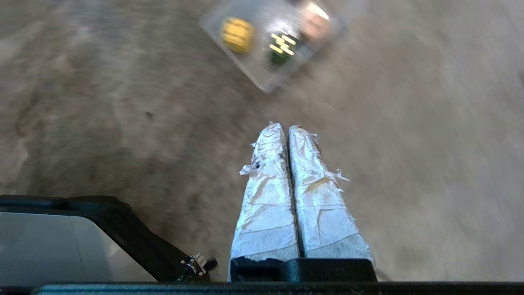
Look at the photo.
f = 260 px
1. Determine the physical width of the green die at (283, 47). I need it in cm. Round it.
5 cm
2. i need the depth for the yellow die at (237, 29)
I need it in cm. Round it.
53 cm
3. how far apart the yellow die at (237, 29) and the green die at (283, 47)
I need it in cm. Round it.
10 cm
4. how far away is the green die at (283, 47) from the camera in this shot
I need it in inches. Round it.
21 in
